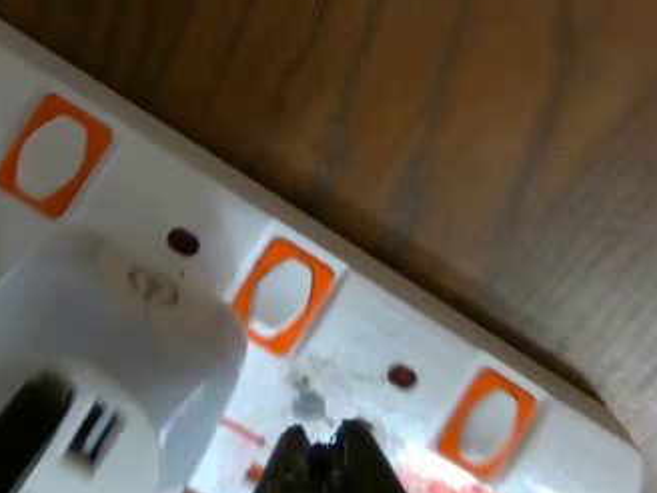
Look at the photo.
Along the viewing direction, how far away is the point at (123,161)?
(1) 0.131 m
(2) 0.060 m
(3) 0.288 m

(1)

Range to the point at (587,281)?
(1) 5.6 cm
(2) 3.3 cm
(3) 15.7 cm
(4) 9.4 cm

(3)

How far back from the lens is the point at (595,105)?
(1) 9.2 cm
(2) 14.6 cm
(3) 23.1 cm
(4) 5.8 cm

(2)

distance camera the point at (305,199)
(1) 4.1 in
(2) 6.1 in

(2)

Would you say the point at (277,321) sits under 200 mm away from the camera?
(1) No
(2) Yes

(2)

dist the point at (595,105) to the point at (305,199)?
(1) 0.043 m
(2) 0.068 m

(2)

